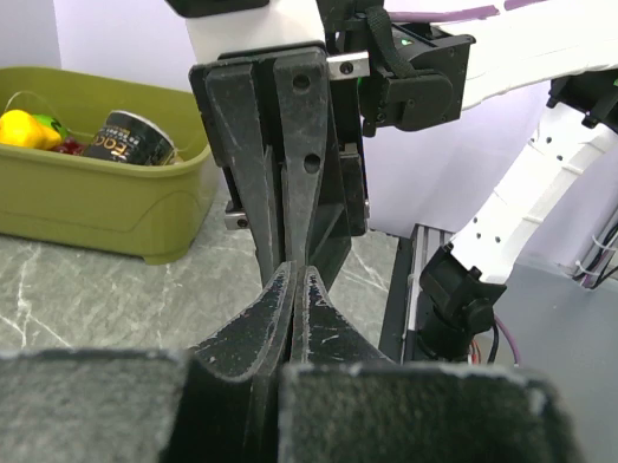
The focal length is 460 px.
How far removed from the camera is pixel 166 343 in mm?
555

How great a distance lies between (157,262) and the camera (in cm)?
66.0

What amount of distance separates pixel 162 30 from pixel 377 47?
24.65 inches

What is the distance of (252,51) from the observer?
0.671 feet

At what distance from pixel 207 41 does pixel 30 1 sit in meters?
0.748

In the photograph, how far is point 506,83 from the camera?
0.333m

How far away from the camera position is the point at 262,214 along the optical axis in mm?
196

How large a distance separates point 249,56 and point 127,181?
0.399 meters

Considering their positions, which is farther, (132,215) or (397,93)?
(132,215)

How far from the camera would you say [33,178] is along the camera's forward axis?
56.5cm

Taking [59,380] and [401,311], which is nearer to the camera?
[59,380]

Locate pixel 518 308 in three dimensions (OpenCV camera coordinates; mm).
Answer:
(321, 118, 702)

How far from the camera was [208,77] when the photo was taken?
19.1 centimetres

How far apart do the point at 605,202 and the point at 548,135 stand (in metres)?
0.393

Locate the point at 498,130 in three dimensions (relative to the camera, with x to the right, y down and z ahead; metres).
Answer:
(0.305, -0.163, 0.733)

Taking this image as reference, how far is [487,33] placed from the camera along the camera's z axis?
0.310 meters

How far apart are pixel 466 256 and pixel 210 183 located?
0.389 meters

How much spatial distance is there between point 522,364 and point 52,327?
0.591 meters

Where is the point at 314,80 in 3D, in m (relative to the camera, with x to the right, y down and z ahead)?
(0.002, -0.061, 0.186)

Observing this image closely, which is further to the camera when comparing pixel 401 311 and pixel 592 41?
pixel 401 311

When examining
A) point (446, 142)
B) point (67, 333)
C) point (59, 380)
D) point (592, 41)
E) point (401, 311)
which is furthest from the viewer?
point (446, 142)

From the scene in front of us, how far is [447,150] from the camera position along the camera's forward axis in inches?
30.31

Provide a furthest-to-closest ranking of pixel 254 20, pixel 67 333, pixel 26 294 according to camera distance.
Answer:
pixel 26 294, pixel 67 333, pixel 254 20
